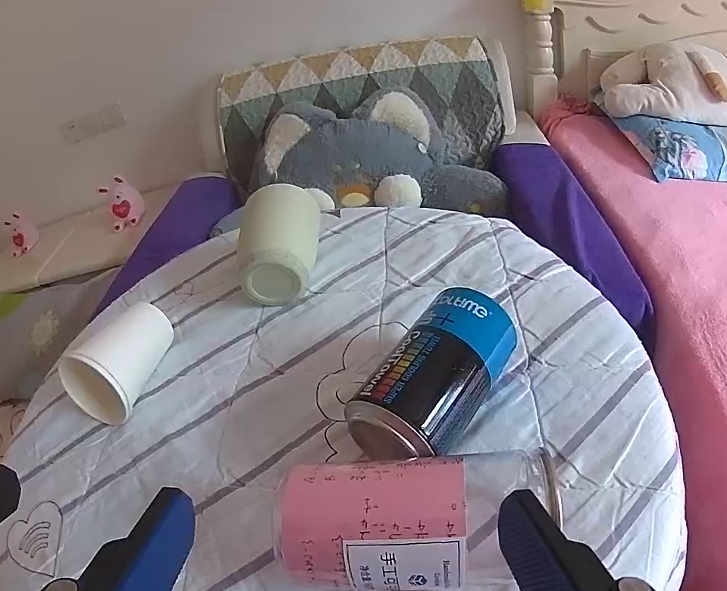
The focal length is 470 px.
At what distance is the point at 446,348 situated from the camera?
26.6 centimetres

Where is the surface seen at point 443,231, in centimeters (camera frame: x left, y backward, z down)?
(-8.0, -46.2, -6.5)

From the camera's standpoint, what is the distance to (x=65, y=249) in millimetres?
1272

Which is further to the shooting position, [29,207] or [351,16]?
[29,207]

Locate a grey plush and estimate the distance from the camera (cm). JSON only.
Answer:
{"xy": [361, 151], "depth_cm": 94.6}

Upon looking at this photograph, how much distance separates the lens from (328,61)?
3.472 ft

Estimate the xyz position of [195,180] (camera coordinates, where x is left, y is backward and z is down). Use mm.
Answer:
(415, -1104, -299)

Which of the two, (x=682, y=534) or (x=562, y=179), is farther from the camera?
(x=562, y=179)

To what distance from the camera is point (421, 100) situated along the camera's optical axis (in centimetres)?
99.3

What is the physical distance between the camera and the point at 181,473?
29.3 cm

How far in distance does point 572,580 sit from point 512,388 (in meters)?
0.245

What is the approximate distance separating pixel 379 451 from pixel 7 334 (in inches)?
50.06

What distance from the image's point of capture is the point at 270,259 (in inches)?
15.26

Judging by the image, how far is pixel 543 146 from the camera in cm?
95.8

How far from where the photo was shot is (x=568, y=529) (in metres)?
0.219

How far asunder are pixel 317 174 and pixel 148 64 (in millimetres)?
718

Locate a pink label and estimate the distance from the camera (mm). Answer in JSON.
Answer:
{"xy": [399, 523], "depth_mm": 185}

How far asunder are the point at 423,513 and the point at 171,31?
138.5 cm

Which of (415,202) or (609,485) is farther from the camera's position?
(415,202)
